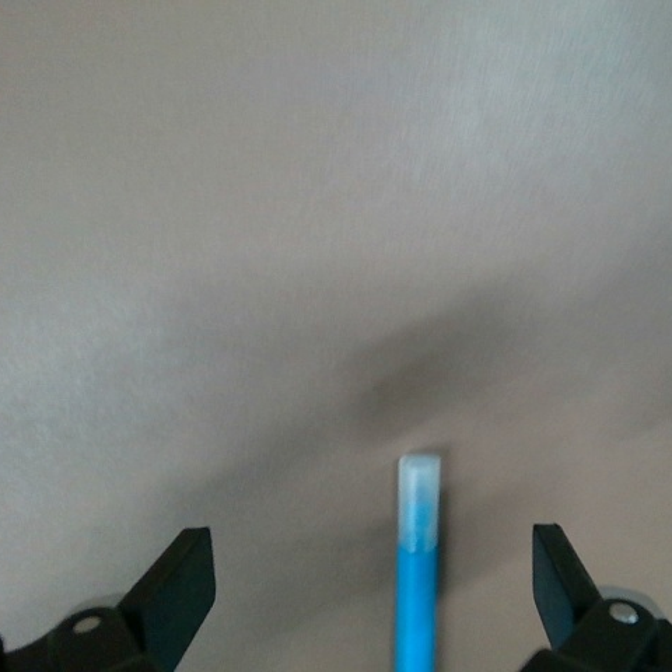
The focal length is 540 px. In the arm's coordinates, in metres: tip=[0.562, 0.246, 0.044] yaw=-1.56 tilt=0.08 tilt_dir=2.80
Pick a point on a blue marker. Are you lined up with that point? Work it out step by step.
Blue marker: pixel (420, 469)
Where the gripper would land: (384, 466)
Gap right in the image ≈ 0.015 m
Gap up in the image ≈ 0.001 m
Image right, in the arm's axes = (cos(yaw), sin(yaw)) = (cos(-1.56), sin(-1.56)) = (0.011, -1.000)
Image up, in the arm's axes = (-sin(yaw), cos(yaw)) = (1.000, 0.011)
Move = gap right × image right + gap up × image up = 0.015 × (0.011, -1.000) + 0.001 × (1.000, 0.011) = (0.001, -0.015) m
Goal = tip + move = (0.562, 0.246) + (0.001, -0.015) = (0.563, 0.231) m
Distance to move = √(0.001² + (-0.015)²) = 0.015 m
Lined up (within 0.02 m)? 0.015 < 0.02, so yes
